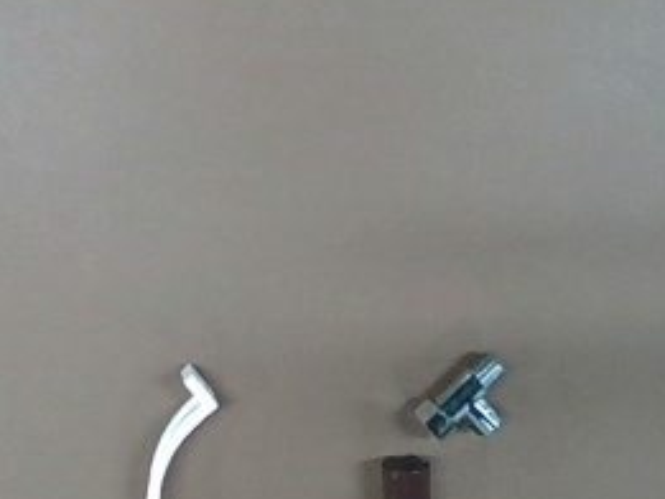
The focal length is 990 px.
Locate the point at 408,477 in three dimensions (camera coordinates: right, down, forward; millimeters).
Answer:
(44, 137, 610)

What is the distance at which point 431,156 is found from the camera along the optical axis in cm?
61.3

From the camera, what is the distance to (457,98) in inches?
24.06

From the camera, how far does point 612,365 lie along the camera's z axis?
641 millimetres

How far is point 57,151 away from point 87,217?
0.145 feet

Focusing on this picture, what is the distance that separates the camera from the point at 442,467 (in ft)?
2.079

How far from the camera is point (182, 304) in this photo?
0.603 meters

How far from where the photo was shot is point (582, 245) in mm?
630

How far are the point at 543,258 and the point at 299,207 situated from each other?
154mm

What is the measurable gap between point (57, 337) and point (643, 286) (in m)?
0.363

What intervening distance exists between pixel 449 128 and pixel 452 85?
0.086 ft

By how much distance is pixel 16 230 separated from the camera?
1.922 feet

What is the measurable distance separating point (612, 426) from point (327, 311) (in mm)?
194

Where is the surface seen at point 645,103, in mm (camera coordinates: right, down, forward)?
(189, -90, 626)

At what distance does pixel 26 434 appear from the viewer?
23.61 inches

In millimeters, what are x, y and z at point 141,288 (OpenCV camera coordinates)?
(-118, 24, 599)

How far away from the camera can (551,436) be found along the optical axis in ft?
2.102

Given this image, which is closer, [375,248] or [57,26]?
[57,26]

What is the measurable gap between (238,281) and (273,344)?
0.149 feet
